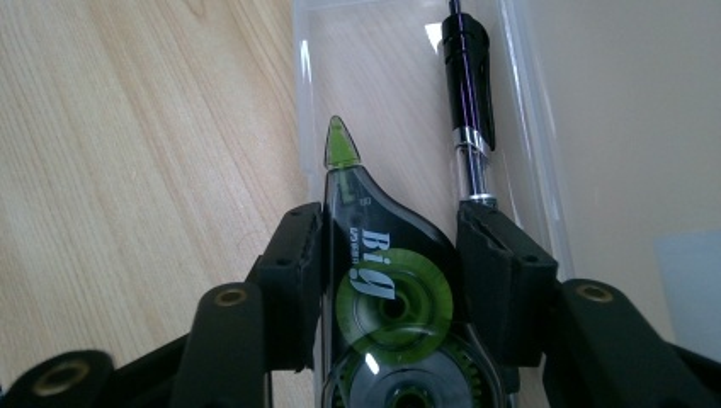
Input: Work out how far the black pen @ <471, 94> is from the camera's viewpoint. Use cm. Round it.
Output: 13
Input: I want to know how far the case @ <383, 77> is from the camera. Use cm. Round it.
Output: 14
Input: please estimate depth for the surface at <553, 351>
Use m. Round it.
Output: 0.07
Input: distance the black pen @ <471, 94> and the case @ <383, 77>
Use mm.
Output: 35
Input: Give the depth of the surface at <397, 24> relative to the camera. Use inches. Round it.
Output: 6
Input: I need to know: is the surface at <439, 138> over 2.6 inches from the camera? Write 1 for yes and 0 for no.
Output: 1
